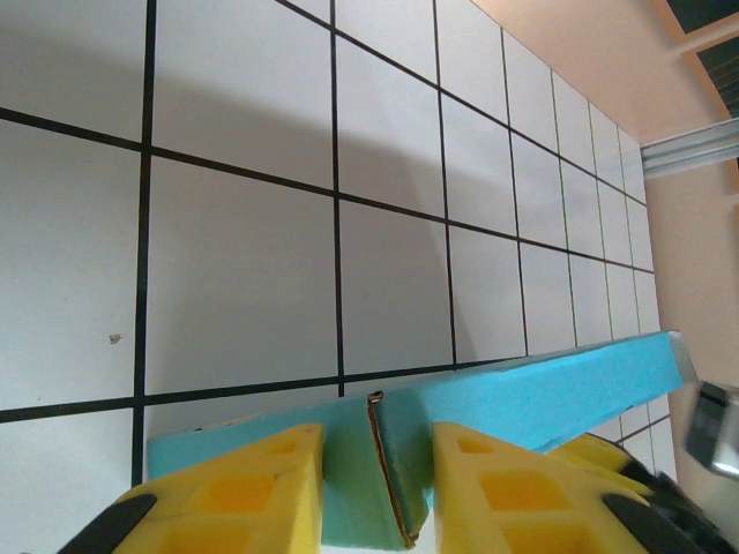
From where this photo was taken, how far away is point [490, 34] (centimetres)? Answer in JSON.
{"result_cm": 39.6}
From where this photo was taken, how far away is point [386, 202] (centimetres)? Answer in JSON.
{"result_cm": 28.0}
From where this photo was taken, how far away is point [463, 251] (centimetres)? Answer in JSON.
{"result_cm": 33.0}
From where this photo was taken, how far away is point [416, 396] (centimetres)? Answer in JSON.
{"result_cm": 9.3}
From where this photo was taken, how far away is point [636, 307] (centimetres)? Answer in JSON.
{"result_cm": 58.5}
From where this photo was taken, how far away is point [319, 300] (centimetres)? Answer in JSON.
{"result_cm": 23.6}
